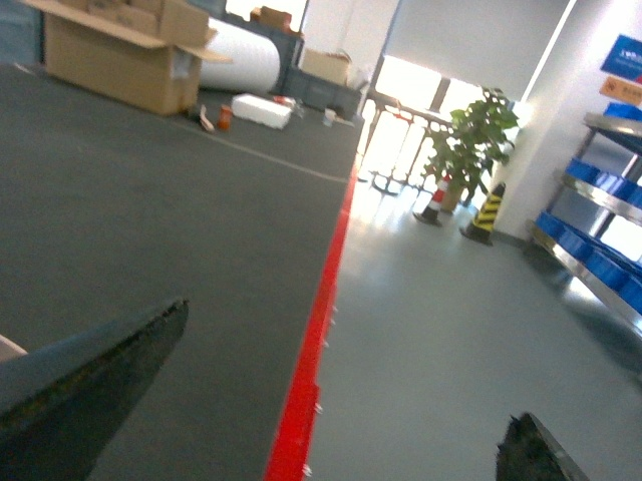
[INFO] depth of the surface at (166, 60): 1766 millimetres.
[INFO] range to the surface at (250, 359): 518 millimetres.
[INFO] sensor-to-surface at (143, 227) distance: 732 millimetres.
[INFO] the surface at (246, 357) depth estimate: 521 millimetres.
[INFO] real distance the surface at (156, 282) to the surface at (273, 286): 192 millimetres.
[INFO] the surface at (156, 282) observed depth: 599 millimetres.
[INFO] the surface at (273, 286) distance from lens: 701 millimetres.
